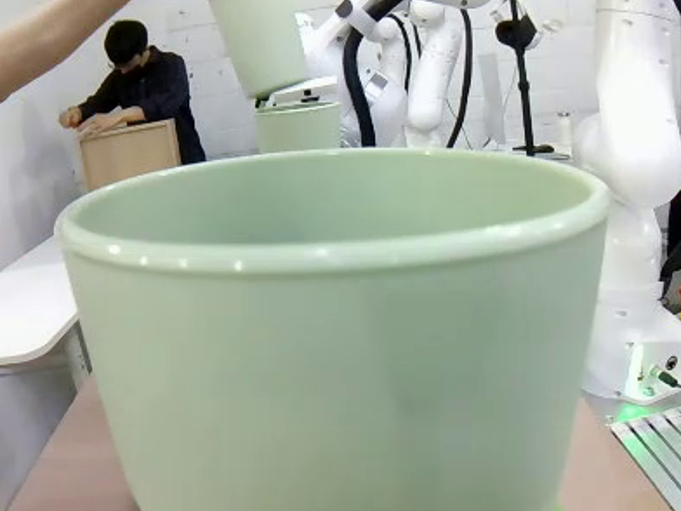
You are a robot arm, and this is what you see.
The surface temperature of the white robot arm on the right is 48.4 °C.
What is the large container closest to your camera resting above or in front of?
The big pale green container is in front of a pinkish-brown surface.
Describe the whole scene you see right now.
A large pale green, cup-like container fills most of the view, with more pale green containers behind it and a bare arm reaching in from the left. White robot arms stand in the background against a white brick wall. A person in dark clothes is leaning over a wooden box or panel at the upper left.
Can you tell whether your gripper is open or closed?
No, my gripper's fingers can't be made out in this view, so I can't tell whether it is open or closed.
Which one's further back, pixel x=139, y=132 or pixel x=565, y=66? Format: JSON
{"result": "pixel x=565, y=66"}
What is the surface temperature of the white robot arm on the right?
48.4 °C
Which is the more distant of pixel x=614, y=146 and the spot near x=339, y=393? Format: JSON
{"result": "pixel x=614, y=146"}
